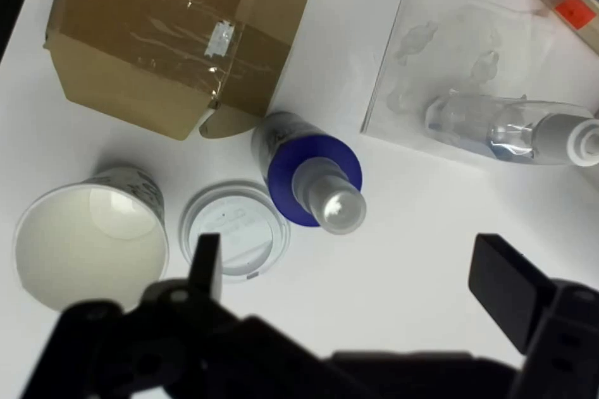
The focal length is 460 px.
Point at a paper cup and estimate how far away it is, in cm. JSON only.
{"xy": [92, 245], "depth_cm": 33.9}
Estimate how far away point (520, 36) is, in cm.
36.8
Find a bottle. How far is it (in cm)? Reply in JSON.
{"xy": [308, 162], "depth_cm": 23.8}
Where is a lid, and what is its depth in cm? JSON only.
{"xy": [232, 211], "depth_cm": 37.6}
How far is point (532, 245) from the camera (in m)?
0.424
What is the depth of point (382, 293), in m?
0.423
